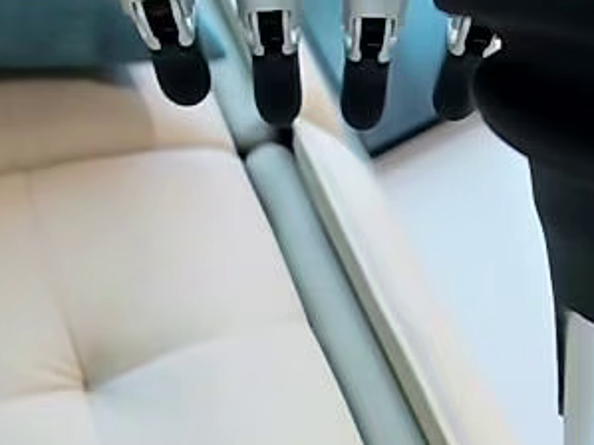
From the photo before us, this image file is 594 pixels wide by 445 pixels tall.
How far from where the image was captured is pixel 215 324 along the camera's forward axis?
537 millimetres

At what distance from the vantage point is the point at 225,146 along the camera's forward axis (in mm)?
684

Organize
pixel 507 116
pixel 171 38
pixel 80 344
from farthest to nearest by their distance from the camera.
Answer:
1. pixel 80 344
2. pixel 171 38
3. pixel 507 116

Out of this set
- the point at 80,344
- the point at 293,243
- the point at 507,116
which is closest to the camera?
the point at 507,116

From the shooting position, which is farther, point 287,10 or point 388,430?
point 388,430

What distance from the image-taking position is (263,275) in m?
0.595

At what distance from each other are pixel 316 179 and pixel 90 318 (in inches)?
10.48

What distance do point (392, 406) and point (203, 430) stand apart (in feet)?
0.556

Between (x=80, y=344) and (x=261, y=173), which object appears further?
(x=261, y=173)

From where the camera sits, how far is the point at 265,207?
0.666m

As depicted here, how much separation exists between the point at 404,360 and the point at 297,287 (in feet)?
0.430

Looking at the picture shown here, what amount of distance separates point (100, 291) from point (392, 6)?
42.9 centimetres

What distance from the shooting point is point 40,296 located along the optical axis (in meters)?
0.517

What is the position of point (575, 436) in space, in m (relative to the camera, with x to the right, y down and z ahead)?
(0.032, 0.025, 0.070)

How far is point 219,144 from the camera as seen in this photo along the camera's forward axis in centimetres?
68.1

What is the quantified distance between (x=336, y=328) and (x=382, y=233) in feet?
0.366

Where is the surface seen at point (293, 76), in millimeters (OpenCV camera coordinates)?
(-1, -45, 190)

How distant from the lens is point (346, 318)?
1.938 ft

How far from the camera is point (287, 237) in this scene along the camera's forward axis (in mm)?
644

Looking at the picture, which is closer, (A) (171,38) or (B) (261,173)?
(A) (171,38)

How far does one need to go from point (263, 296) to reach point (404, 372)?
14.6cm

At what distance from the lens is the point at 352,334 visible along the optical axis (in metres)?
0.583

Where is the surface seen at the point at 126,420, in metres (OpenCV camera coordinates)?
(-0.131, 0.152, 0.478)
